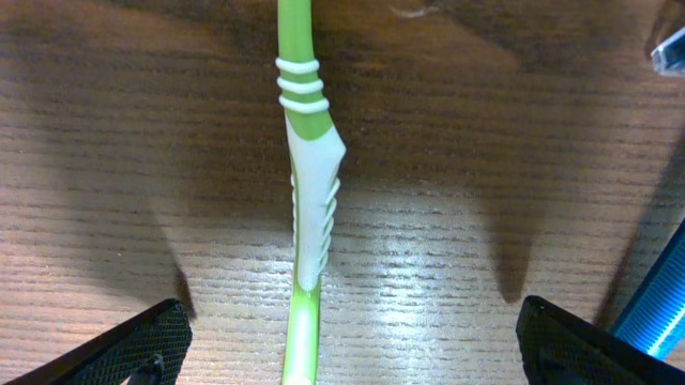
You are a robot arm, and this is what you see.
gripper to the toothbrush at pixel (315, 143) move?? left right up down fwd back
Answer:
5 millimeters left, 51 millimeters up and 5 millimeters back from the fingertips.
